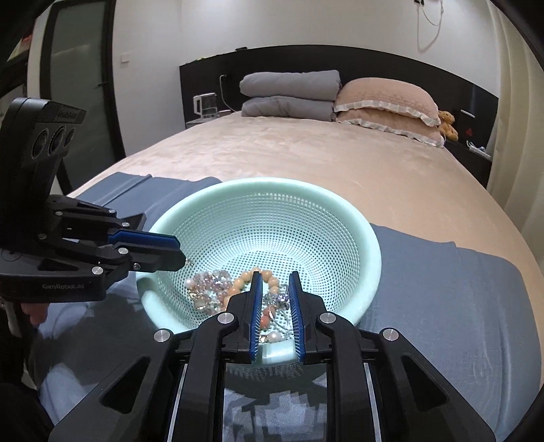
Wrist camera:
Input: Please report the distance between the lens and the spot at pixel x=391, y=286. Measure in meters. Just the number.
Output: 0.200
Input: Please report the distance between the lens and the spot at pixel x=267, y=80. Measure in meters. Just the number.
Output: 1.051
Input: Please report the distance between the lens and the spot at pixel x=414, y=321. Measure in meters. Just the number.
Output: 0.160
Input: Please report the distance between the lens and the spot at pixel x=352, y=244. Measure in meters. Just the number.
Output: 0.183
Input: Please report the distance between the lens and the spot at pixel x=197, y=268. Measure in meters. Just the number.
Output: 0.223
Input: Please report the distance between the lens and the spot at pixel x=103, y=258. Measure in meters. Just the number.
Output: 0.093
